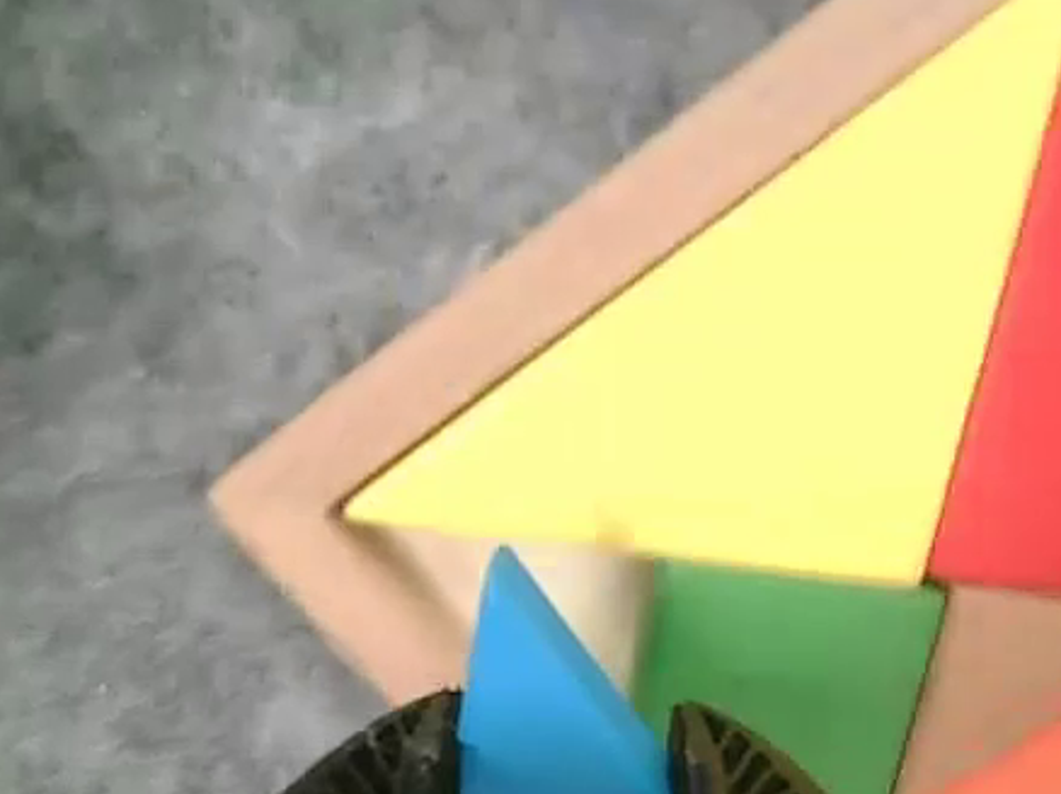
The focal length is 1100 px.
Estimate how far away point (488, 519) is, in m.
0.128
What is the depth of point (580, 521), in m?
0.128
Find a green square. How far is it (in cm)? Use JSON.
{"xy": [795, 679], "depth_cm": 13.6}
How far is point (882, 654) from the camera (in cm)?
13.5
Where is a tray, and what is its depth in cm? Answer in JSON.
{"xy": [304, 526], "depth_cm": 12.8}
